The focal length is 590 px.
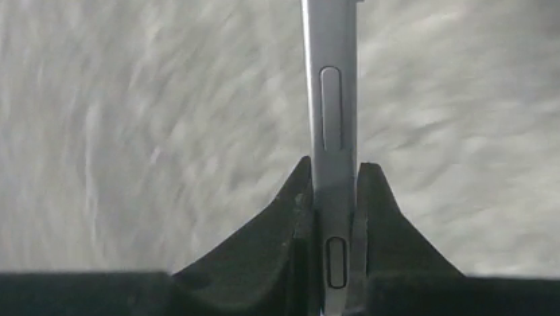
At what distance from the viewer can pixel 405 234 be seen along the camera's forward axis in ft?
0.306

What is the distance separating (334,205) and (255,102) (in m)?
0.227

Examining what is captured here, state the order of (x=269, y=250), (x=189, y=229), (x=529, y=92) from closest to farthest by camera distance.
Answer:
(x=269, y=250) → (x=529, y=92) → (x=189, y=229)

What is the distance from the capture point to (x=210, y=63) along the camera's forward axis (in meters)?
0.348

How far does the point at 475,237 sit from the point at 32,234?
21.71 inches

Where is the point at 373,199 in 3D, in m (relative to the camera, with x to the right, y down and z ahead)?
(0.018, 0.008, 0.110)

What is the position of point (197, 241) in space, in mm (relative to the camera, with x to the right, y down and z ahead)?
(-57, 59, 441)

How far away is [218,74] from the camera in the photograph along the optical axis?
1.137 ft

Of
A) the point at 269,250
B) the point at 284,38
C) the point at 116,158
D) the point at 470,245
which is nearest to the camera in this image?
the point at 269,250

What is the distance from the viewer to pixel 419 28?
23.8cm

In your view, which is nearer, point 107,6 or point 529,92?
point 529,92

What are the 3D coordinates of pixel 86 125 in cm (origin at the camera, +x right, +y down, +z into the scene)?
(-15.1, -2.7, 48.9)

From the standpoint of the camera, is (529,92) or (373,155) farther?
(373,155)

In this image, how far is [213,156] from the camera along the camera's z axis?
38.3 cm

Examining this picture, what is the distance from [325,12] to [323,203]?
4.1 centimetres

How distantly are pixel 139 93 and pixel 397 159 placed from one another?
21.1 cm

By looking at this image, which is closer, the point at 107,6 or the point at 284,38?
the point at 284,38

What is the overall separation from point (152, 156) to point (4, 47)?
0.205 m

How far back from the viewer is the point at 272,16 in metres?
0.296

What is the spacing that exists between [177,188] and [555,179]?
10.91 inches

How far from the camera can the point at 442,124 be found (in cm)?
25.0

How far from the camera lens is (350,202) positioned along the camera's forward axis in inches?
4.36

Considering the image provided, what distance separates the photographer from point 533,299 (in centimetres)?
3.3
